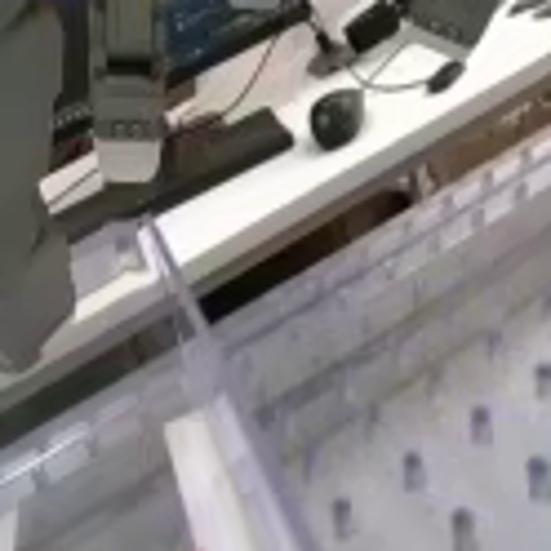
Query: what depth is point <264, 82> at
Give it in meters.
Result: ~1.144 meters
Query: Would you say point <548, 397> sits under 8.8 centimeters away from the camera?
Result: no
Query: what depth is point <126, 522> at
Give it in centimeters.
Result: ~21.3 centimeters
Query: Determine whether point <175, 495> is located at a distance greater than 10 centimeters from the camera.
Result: yes
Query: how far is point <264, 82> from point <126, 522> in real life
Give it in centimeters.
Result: ~99.1 centimeters
